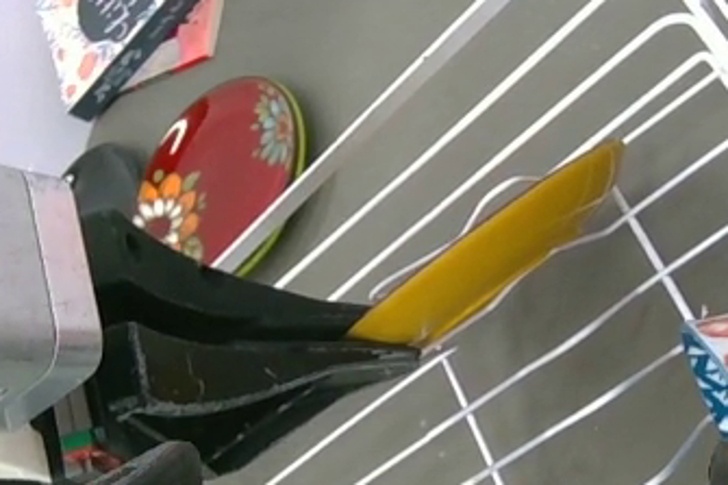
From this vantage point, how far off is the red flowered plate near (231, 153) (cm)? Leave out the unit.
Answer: 58
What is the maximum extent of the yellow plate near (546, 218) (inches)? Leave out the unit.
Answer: 4
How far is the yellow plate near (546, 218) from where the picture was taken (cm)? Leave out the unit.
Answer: 29
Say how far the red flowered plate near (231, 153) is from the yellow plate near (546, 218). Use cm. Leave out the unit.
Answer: 36
